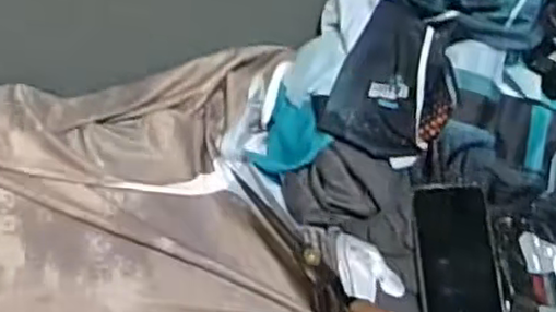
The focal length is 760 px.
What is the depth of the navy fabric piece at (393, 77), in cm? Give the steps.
Edges: (408, 0), (338, 139)
Actual size ~ 16.9 cm
Apparent size = sqrt((408 - 338)**2 + (139 - 0)**2) = 156 px
Distance = focal length * actual size / apparent size = 760 * 16.9 / 156 = 82.3 cm
